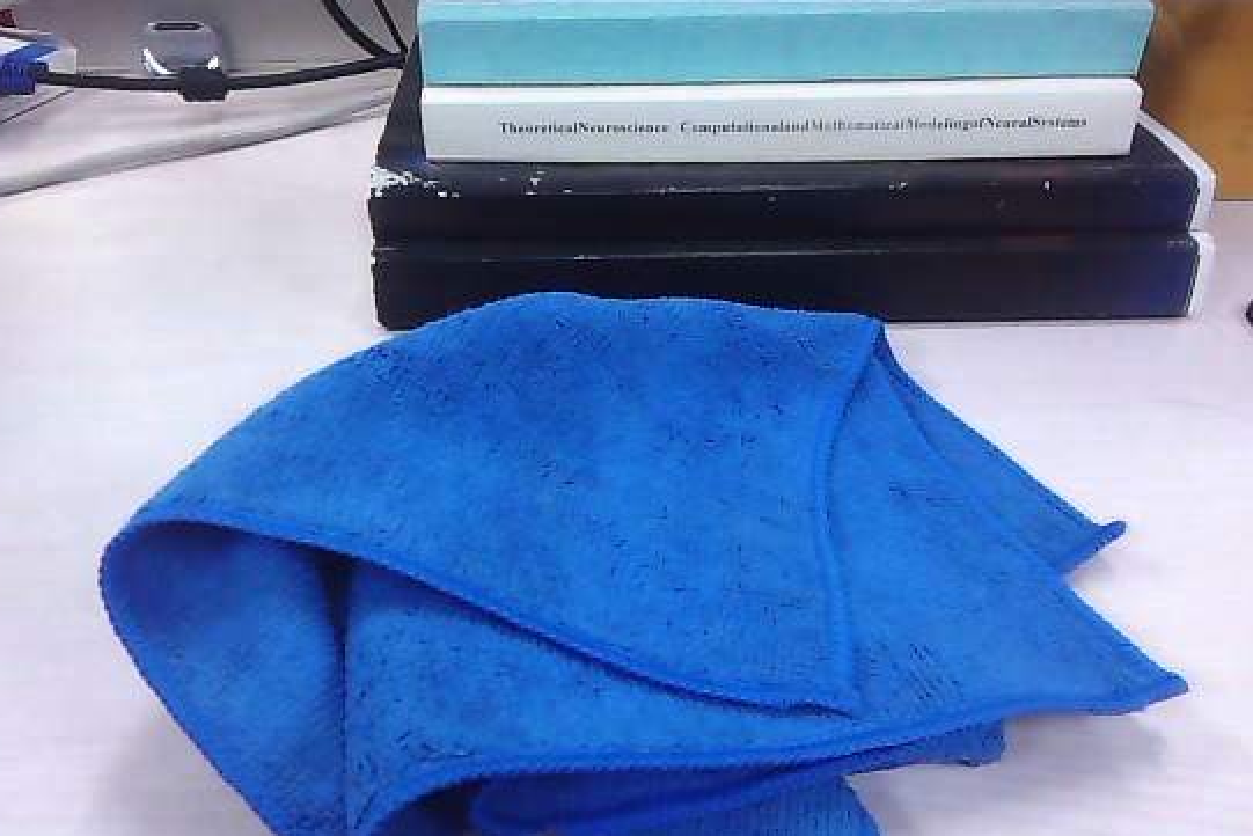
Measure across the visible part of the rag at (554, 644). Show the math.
Physical size ≈ 21.8 cm
Edges: (123, 644), (1133, 644)
Size in the image = 1133 − 123 = 1010 px
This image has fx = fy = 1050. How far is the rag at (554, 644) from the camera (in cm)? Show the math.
Depth = focal length × physical size ÷ size in the image = 1050 × 21.8 ÷ 1010 = 22.7 cm
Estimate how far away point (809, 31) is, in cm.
36.7
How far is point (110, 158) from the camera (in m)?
0.492
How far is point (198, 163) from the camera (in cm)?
49.6
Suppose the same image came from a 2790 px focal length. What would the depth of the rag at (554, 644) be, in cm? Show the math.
Depth = focal length × physical size ÷ size in the image = 2790 × 21.8 ÷ 1010 = 60.2 cm
